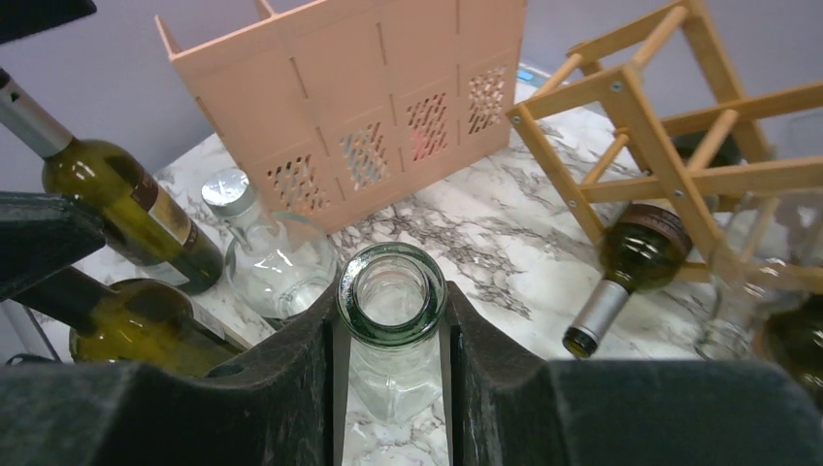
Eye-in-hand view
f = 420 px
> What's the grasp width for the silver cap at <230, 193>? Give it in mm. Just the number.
30
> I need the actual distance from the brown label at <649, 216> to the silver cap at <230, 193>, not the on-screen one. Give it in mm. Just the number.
347
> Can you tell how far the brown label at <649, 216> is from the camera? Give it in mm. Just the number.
376
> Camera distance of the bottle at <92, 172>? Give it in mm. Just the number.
351
